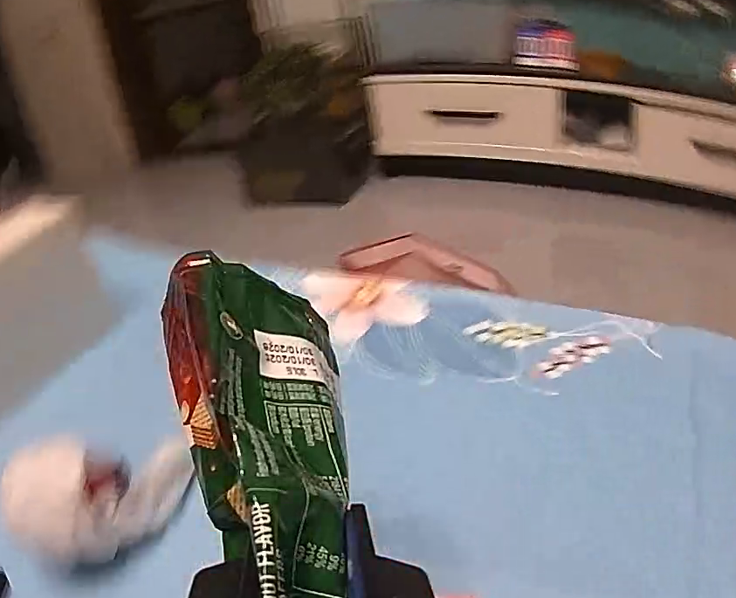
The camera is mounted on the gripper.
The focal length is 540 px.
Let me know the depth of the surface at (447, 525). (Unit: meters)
approx. 0.249 meters
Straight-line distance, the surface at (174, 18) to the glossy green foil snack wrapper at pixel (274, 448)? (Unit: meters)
approx. 3.393 meters
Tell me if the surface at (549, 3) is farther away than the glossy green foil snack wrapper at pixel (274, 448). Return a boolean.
true
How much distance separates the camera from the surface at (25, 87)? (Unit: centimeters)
approx. 256.6 centimeters
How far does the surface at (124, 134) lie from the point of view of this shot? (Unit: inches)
approx. 101.7 inches
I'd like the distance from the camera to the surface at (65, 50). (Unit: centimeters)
approx. 235.6 centimeters
